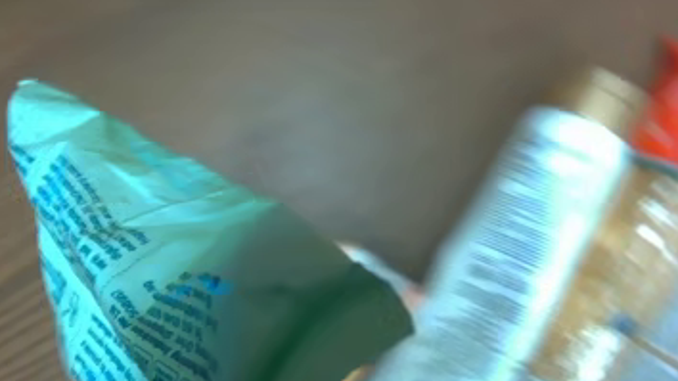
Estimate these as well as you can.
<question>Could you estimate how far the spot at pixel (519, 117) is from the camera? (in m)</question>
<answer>0.360m</answer>
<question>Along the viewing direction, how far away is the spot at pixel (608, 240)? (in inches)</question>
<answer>12.7in</answer>
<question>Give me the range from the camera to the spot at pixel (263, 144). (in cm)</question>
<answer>35.6cm</answer>
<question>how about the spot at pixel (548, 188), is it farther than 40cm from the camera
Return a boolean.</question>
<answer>False</answer>
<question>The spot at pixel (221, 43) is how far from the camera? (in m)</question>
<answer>0.362m</answer>
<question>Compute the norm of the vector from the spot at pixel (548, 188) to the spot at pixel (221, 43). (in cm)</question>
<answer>19.4cm</answer>
